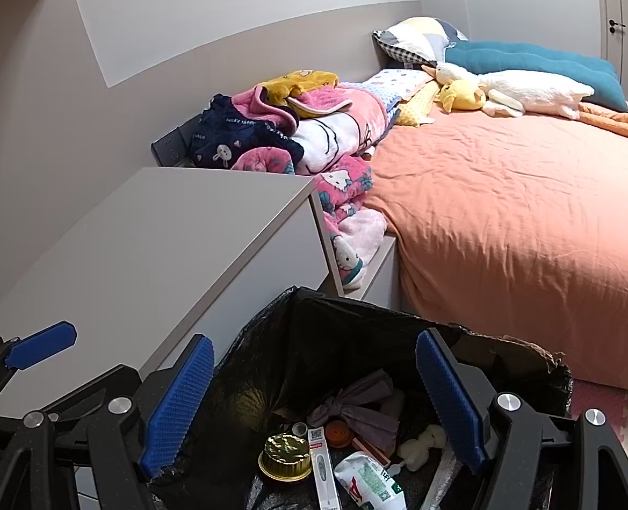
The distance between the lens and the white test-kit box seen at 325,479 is 39.3 cm.
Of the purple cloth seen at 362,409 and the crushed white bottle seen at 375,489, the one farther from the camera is the purple cloth.
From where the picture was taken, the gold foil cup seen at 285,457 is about 40.7 cm away.
